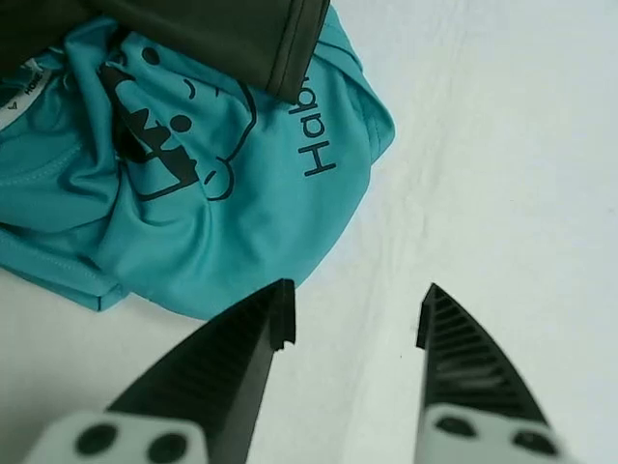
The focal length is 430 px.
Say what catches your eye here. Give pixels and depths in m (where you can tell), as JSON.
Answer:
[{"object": "dark grey shirt", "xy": [213, 33]}, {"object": "teal shirt", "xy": [194, 203], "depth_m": 0.228}]

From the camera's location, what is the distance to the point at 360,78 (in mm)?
240

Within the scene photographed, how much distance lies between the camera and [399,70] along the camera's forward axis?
0.872 ft

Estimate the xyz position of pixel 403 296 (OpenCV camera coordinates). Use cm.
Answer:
(5.2, 3.9, 26.7)

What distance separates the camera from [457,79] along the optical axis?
0.270m

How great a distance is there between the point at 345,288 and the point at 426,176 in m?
0.085

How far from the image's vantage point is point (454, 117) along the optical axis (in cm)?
27.0

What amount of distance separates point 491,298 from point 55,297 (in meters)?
0.256

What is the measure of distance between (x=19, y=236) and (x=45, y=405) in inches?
3.73

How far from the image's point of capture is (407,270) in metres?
0.268

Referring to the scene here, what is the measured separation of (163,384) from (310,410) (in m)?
0.190

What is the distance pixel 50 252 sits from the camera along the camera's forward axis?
0.230 metres

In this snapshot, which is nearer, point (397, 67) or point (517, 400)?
point (517, 400)

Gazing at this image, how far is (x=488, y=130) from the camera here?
0.273m

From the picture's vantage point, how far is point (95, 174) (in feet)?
0.723

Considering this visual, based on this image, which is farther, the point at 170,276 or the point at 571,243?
the point at 571,243

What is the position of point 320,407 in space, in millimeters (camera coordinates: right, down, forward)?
(1, 105, 262)

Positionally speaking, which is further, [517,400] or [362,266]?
[362,266]
